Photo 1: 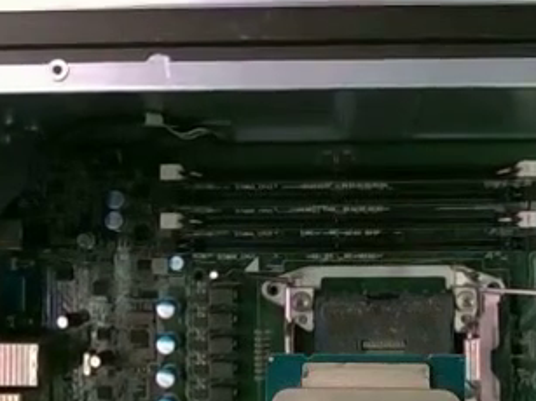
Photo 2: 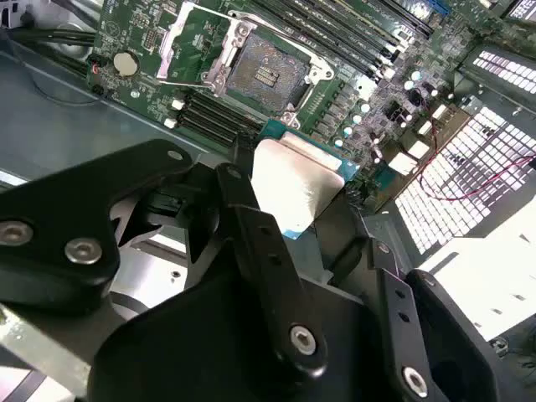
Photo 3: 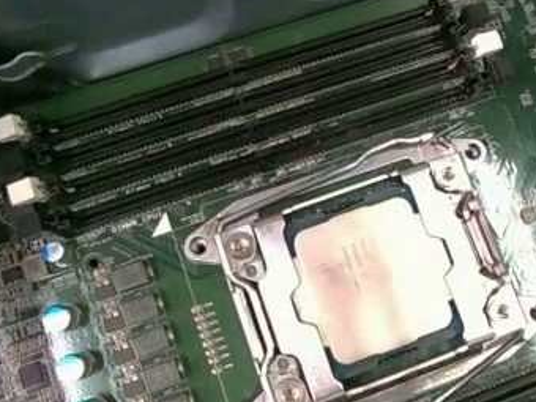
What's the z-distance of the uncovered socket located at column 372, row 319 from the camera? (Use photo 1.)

29.1cm

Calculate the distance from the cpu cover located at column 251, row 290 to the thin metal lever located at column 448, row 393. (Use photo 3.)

6.8cm

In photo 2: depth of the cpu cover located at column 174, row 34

22.7cm

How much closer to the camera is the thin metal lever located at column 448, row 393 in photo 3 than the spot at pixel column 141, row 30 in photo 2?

9.0cm

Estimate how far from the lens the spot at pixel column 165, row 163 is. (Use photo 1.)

30.6cm

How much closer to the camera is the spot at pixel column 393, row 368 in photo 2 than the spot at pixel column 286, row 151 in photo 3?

13.4cm

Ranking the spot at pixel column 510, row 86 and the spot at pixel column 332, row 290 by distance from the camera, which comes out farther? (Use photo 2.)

the spot at pixel column 510, row 86

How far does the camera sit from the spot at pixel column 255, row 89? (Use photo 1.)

15.3cm

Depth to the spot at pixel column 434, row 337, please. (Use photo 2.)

9.7cm

